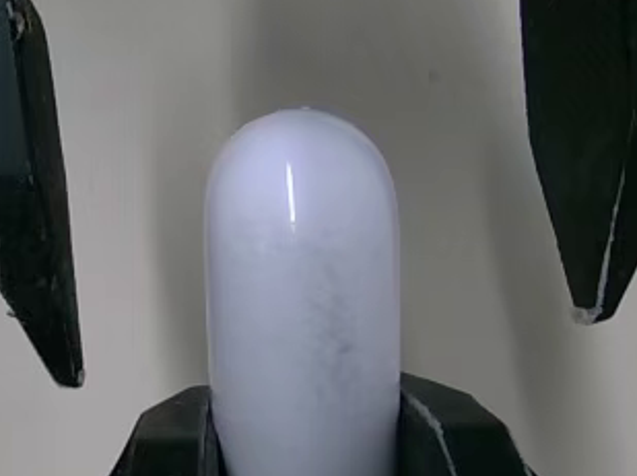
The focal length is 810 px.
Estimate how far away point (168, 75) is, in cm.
22.1
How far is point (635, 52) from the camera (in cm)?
9.6
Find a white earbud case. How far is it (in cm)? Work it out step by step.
Location: (306, 326)
Endpoints: (208, 345), (400, 342)
Span in the image = √((400 - 208)² + (345 - 342)²) = 192 px
True span ≈ 2.0 cm
Depth = focal length · true span / span in the image = 810 · 2.0 / 192 = 8.4 cm
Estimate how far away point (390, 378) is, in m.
0.083
